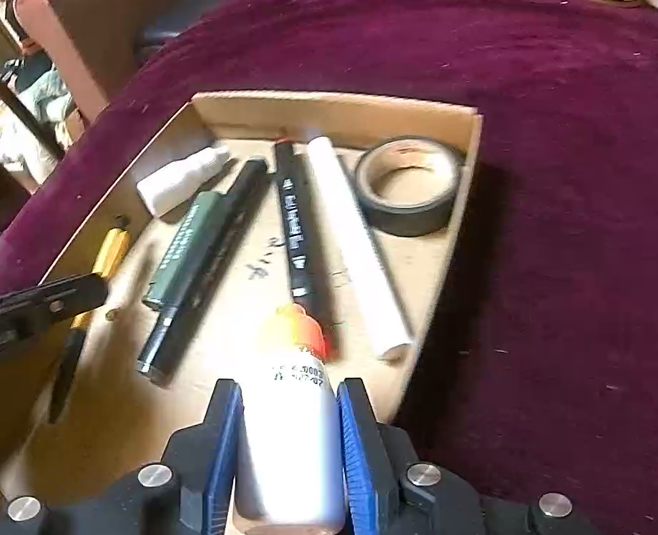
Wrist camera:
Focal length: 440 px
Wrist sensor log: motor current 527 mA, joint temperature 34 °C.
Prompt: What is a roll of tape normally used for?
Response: It is normally used for sticking, sealing or wrapping things.

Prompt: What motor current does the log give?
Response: The motor current is 527 mA.

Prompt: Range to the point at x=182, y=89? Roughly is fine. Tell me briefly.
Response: I'd estimate 38 cm.

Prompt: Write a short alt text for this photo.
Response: A robot gripper with a white bottle between its jaws, above a shallow cardboard box of pens and tape on a purple cloth.

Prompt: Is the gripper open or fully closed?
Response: It is not fully closed, as its jaws are apart with an object between them.

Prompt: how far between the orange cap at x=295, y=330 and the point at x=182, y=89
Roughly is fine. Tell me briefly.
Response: roughly 34 cm

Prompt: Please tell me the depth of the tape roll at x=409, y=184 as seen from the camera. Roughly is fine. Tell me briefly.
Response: Somewhere near 24 cm.

